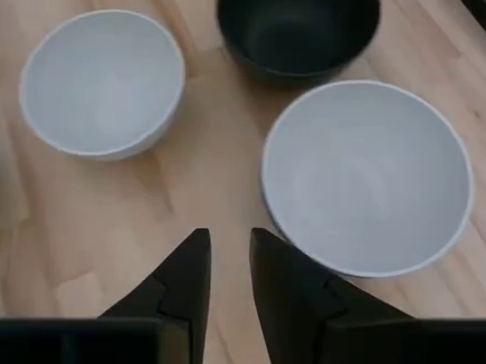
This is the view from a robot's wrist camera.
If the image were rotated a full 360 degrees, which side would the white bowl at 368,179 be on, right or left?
Right
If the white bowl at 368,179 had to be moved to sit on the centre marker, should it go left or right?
Left
